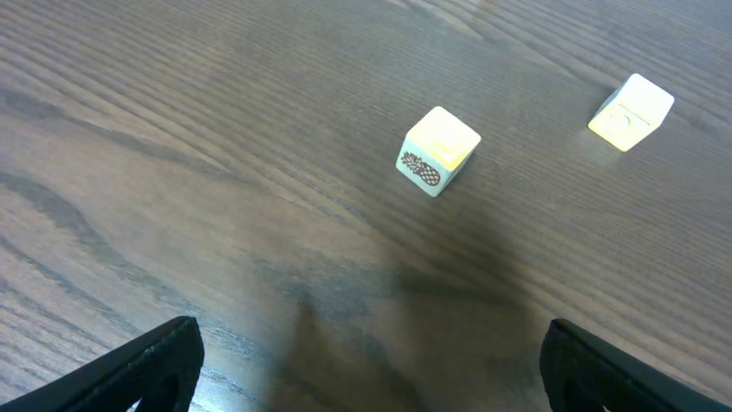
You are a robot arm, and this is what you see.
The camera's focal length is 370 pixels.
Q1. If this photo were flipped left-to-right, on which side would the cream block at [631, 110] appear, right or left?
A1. Left.

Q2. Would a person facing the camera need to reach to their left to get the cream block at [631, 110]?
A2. Yes.

